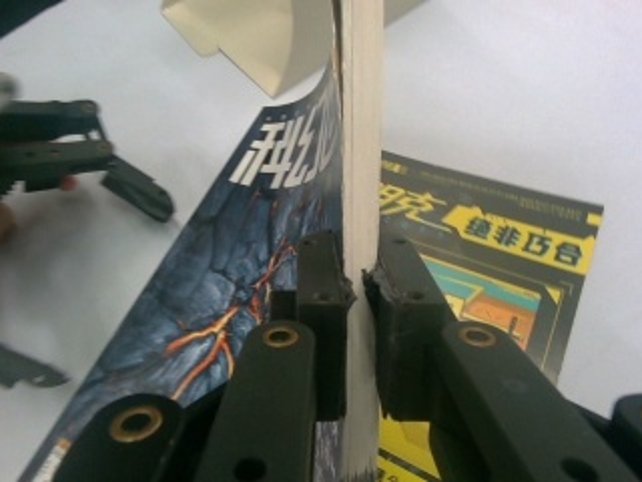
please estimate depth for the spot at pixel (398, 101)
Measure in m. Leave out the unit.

0.259

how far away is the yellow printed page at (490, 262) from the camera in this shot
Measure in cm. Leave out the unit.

19.8

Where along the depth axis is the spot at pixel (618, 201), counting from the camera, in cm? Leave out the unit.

20.4

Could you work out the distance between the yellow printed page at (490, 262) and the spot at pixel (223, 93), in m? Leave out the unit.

0.203

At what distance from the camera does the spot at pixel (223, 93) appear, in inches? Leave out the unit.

11.5

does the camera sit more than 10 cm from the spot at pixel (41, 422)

yes

